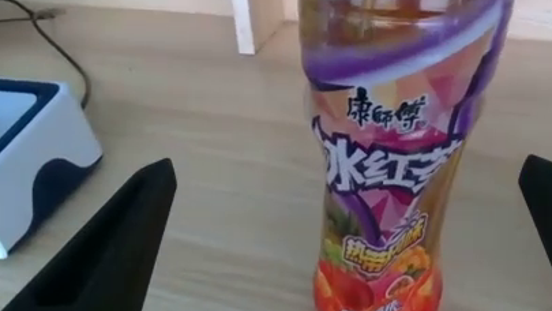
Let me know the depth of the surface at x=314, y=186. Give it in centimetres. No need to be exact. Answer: roughly 32 centimetres
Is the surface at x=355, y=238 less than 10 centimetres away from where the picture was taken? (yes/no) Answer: no
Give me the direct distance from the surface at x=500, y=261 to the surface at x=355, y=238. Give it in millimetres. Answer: roughly 134 millimetres
